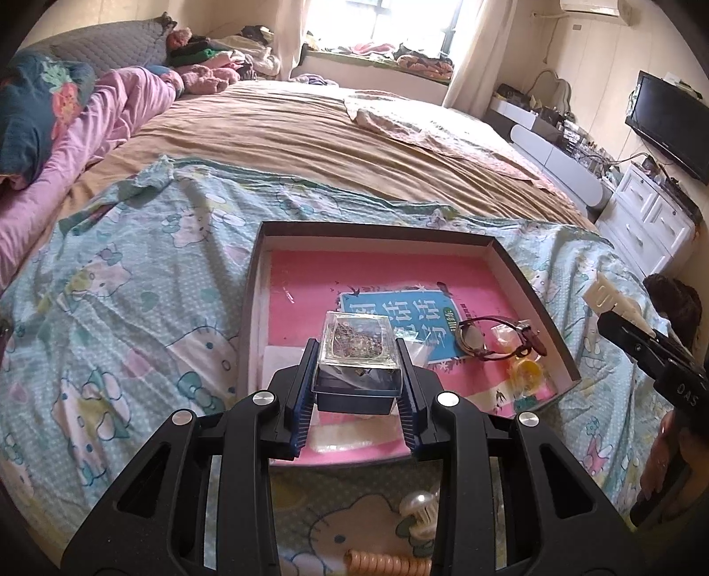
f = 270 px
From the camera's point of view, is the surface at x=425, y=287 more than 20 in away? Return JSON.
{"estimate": false}
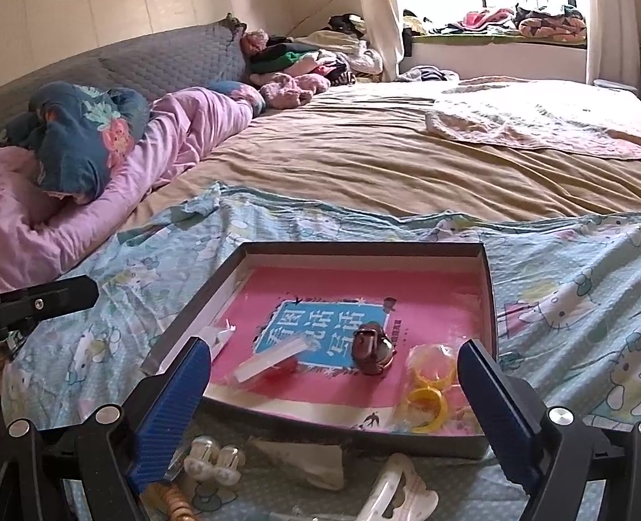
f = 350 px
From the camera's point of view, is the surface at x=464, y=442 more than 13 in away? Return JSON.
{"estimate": false}
